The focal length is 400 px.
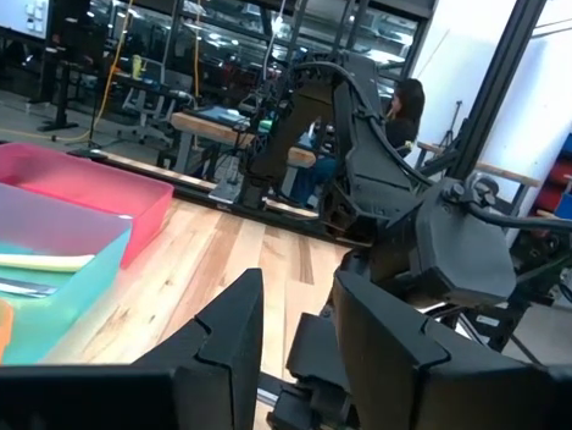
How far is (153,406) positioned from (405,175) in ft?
1.099

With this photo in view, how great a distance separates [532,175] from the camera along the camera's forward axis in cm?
360.2

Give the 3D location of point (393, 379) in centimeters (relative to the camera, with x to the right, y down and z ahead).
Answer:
(1.9, 2.9, 6.9)

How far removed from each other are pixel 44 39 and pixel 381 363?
434.7 cm

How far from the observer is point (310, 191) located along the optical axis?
224.3cm

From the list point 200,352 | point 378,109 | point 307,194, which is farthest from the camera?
point 307,194

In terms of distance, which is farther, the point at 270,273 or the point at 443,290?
the point at 270,273

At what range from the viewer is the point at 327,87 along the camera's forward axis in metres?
0.501

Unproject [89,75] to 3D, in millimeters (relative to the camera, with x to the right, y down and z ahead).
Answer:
(-1843, -1310, 3584)

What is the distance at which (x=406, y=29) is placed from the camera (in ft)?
14.423

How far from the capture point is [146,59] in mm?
3759

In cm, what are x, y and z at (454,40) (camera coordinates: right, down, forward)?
(175.3, -181.8, 422.9)

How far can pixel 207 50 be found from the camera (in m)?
3.993

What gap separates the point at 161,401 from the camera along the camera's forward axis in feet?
0.115

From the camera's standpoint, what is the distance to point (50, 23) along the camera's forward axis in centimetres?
341.3

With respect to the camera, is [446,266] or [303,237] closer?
[446,266]

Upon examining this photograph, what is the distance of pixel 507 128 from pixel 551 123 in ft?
1.162

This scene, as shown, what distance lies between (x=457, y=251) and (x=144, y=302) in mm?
317

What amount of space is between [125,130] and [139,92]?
46.9cm

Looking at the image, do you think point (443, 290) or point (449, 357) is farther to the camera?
point (443, 290)

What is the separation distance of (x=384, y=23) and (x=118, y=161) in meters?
4.342

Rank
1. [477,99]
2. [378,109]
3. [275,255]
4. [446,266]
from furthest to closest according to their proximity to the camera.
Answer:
[477,99] > [275,255] > [378,109] > [446,266]

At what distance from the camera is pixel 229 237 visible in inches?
25.51
